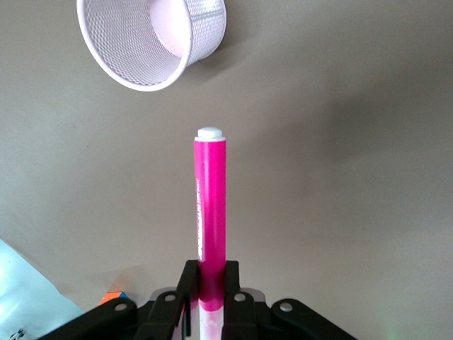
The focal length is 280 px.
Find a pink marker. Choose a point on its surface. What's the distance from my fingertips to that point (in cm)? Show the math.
Where the fingertips would meet: pixel (211, 276), depth ≈ 16.4 cm
Pink marker: pixel (209, 144), depth ≈ 12.3 cm
Forward = object depth - fingertip depth = 12.3 - 16.4 = -4.1 cm
Right of the fingertips ≈ 0.2 cm
Down from the fingertips ≈ -7.5 cm
Total distance = sqrt(forward^2 + right^2 + down^2) = sqrt((-4.1)^2 + 0.2^2 + (-7.5)^2) = 8.5 cm
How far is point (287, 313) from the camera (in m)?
0.105
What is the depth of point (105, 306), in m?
0.110
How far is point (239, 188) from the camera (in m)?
0.359
